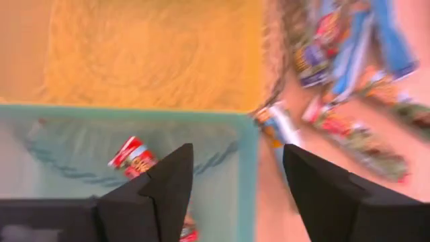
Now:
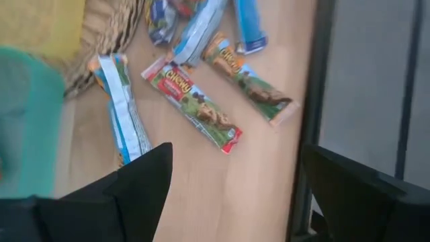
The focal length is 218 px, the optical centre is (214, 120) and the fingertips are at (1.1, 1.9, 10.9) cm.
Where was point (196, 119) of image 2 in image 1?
[362, 154]
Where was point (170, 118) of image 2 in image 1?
[332, 156]
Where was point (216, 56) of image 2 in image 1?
[369, 89]
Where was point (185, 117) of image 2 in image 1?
[346, 154]
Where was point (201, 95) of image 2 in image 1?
[364, 129]
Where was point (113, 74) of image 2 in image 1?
[284, 121]
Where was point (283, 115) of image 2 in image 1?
out of view
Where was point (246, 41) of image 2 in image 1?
[395, 70]
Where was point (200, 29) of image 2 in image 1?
[351, 67]
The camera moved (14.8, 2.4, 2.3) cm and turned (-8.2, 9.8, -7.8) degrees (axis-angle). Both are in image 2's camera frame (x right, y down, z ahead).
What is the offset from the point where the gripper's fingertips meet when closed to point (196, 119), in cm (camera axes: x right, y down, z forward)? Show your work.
Match in image 1: (362, 154)
Lens distortion: small
Corrected for the turn = (362, 154) rotated by (8.2, -9.8, 7.8) degrees = (308, 136)
Shift in x = 308 - 196 = 112 px
Pixels from centre = 308 - 214 = 94 px
Depth = (focal length × move right - pixels from centre × move ahead) / shift = (218 × 14.8 - 94 × 2.3) / 112 = (3226.4 - 216.2) / 112 = 3010.2 / 112 = 26.9 cm
Right of the camera = (x - centre x) × depth / focal length = (196 - 214) × 26.9 / 218 = -2.2 cm
Down from the camera = (y - centre y) × depth / focal length = (119 - 120) × 26.9 / 218 = -0.1 cm
From the fingertips = (right, down, depth) - fingertips = (-2.2, -0.1, 26.9) - (1.1, 1.9, 10.9) = (-3.3, -2.0, 16.0) cm
Between the fingers? no
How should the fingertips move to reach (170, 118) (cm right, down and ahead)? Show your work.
Match in image 1: (332, 156)
Lens distortion: small
Corrected for the turn = (332, 156) rotated by (8.2, -9.8, 7.8) degrees = (283, 135)
Shift in x = 283 - 170 = 113 px
Pixels from centre = 283 - 214 = 69 px
Depth = (focal length × move right - pixels from centre × move ahead) / shift = (218 × 14.8 - 69 × 2.3) / 113 = (3226.4 - 158.7) / 113 = 3067.7 / 113 = 27.1 cm
Right of the camera = (x - centre x) × depth / focal length = (170 - 214) × 27.1 / 218 = -5.5 cm
Down from the camera = (y - centre y) × depth / focal length = (118 - 120) × 27.1 / 218 = -0.2 cm
From the fingertips = (right, down, depth) - fingertips = (-5.5, -0.2, 27.1) - (1.1, 1.9, 10.9) = (-6.6, -2.1, 16.2) cm
Between the fingers? no
